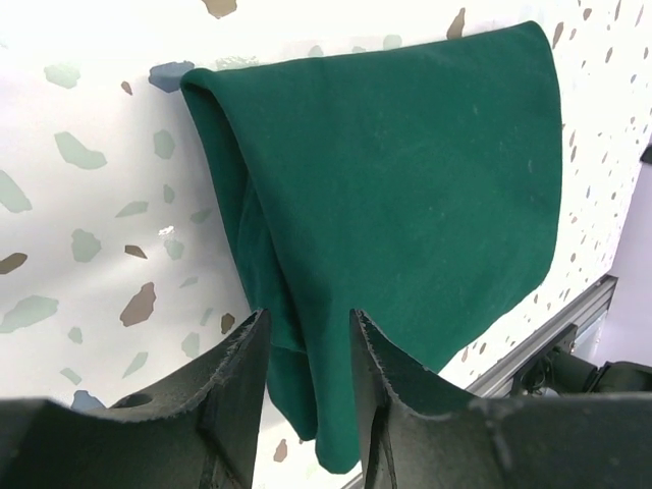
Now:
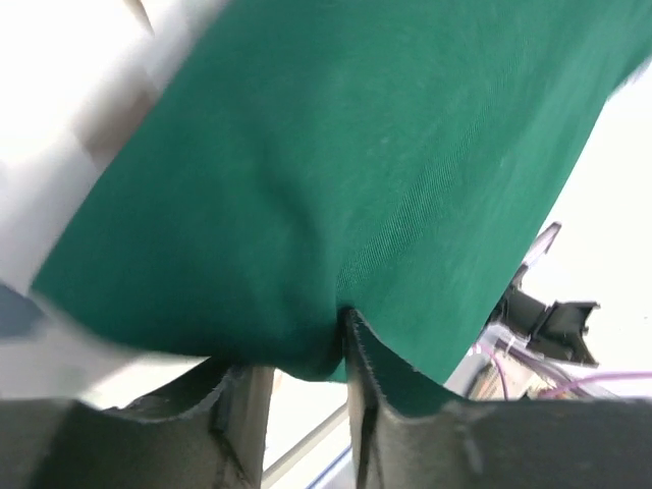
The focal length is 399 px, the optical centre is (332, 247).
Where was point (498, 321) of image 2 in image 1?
[544, 386]
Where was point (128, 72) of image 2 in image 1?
[145, 287]
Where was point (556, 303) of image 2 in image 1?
[607, 363]
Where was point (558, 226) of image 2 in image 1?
[613, 281]
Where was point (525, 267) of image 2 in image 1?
[573, 329]
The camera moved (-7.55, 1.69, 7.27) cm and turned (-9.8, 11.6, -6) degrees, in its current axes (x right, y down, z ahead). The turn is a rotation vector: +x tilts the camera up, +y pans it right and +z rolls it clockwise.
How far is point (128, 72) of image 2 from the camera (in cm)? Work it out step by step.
In image 1: (145, 287)
Lens distortion: small
Corrected for the turn = (145, 287) rotated by (9.8, -11.6, 6) degrees = (34, 192)
Parallax in y = 192 - 72 = 120 px
Pixels from centre = 192 - 247 = -55 px
Depth = (focal length * move down - pixels from centre * move ahead) / parallax = (399 * 1.69 - (-55) * 7.27) / 120 = (674.31 - (-399.85)) / 120 = 1074.16 / 120 = 9.0 cm
